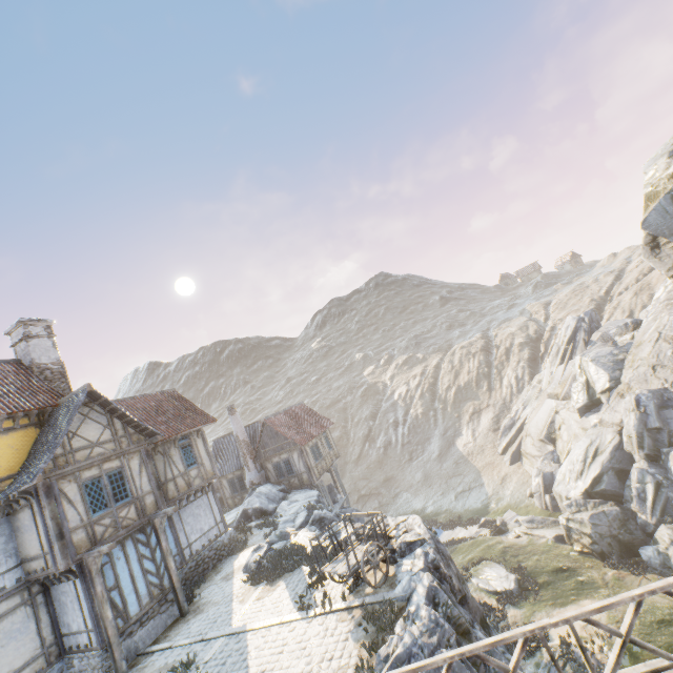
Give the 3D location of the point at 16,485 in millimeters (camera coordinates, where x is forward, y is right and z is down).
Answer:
(11633, -11069, 5144)

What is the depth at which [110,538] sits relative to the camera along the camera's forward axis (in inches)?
498

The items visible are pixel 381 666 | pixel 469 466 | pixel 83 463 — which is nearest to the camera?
pixel 381 666

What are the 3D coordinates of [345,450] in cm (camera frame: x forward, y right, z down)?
(5388, 143, 1827)

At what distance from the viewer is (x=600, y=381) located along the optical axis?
84.5ft

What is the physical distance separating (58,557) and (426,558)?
1214 centimetres

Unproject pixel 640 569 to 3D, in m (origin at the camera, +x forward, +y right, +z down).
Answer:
(17.16, 15.52, 11.88)

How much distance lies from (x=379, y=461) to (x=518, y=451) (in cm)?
1924

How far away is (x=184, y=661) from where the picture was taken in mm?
10516

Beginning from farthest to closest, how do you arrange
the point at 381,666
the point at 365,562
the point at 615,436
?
the point at 615,436 > the point at 365,562 > the point at 381,666

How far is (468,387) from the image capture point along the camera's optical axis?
50.9 metres

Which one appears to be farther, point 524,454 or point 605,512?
point 524,454

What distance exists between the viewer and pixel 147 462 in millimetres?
15117

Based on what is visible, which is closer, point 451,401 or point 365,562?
point 365,562

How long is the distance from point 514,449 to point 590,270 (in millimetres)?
52109

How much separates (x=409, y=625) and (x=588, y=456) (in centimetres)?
2215

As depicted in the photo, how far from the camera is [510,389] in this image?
4444 cm

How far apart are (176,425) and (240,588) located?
8.69 meters

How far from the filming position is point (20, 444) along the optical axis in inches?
512

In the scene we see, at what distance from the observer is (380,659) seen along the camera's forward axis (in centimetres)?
736

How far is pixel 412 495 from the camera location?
128 ft

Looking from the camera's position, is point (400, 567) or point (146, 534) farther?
point (146, 534)

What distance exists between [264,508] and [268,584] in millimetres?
8871
